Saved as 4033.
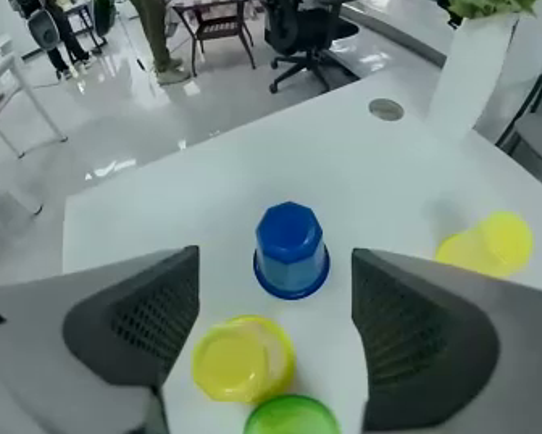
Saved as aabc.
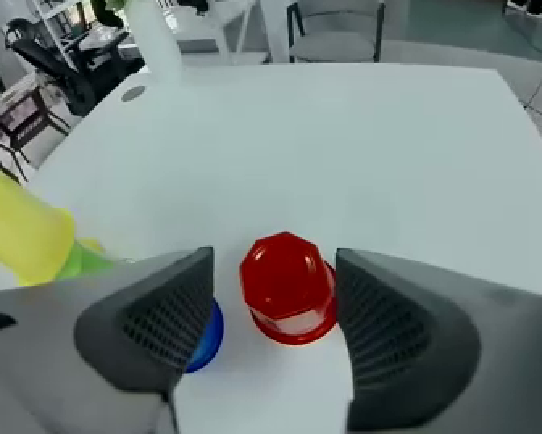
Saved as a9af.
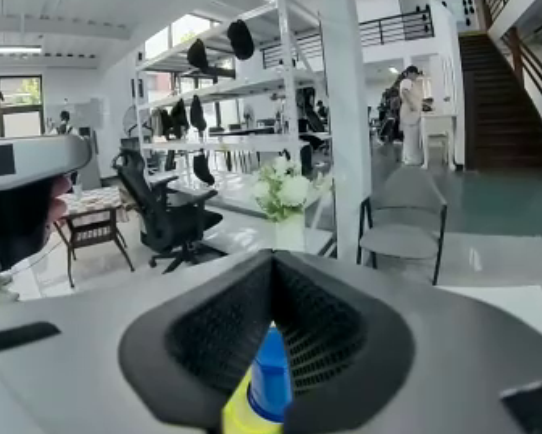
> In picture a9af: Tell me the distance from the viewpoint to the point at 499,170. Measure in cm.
234.9 cm.
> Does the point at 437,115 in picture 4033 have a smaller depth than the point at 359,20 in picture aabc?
Yep.
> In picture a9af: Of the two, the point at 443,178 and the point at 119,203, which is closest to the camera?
The point at 119,203.
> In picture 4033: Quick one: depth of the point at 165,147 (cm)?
141.1 cm.
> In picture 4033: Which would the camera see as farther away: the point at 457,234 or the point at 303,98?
The point at 303,98.
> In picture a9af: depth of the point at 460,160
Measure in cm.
257.7 cm.
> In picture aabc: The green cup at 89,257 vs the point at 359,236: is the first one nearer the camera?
Yep.
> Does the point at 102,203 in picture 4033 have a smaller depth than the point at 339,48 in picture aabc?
Yep.
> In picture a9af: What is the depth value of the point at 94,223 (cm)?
203.8 cm.
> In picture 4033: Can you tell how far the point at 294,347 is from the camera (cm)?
20.8 cm.
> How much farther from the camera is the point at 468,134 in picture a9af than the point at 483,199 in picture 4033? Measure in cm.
212.9 cm.
